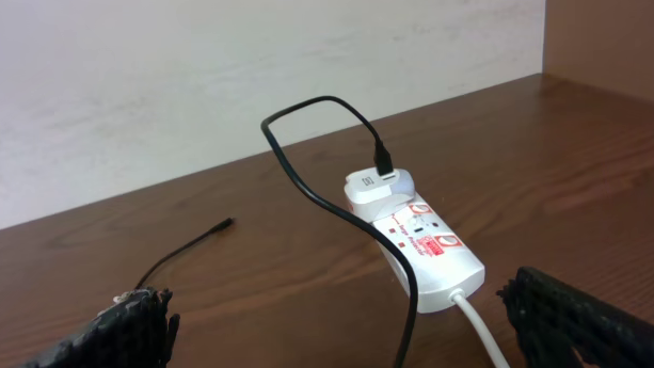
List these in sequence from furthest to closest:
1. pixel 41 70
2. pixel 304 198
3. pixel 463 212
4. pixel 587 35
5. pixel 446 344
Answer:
pixel 587 35
pixel 41 70
pixel 304 198
pixel 463 212
pixel 446 344

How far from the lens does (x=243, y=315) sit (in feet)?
1.034

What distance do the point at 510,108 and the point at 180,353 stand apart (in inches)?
22.11

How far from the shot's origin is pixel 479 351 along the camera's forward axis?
241 millimetres

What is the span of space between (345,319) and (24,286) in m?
0.413

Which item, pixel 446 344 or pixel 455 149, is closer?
pixel 446 344

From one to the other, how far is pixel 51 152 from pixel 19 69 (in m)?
0.127

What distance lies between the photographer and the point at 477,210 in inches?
14.40

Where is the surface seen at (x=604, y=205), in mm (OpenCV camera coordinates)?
(267, 21, 332)

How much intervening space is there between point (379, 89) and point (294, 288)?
16.03 inches

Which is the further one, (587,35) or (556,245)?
(587,35)

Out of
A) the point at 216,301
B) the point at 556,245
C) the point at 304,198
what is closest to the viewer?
the point at 556,245

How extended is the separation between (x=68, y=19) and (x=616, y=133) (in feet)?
2.433

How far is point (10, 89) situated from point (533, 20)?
85.0cm

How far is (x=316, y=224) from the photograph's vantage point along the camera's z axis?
1.333 feet

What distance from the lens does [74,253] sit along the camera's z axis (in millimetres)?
463

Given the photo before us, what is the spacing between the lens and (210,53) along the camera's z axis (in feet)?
1.742

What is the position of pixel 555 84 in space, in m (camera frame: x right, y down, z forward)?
(0.394, -0.172, 0.596)

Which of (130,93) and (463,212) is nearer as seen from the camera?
(463,212)

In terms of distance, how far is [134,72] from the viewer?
0.521 m

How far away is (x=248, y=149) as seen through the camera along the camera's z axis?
0.614m

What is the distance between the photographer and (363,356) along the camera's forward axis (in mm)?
257

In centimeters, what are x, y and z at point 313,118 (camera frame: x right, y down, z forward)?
(-2.5, -11.6, 61.6)
